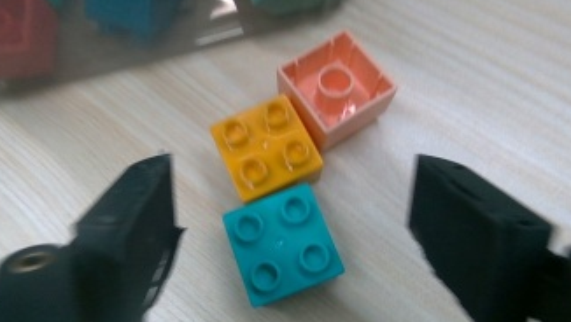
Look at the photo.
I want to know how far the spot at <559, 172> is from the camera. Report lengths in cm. 15.2
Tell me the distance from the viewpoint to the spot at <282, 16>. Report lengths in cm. 16.7
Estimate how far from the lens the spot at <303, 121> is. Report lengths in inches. 5.7
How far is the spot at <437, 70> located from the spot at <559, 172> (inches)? 2.4
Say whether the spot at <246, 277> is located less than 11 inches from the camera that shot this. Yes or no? yes
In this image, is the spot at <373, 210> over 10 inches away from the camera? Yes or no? no
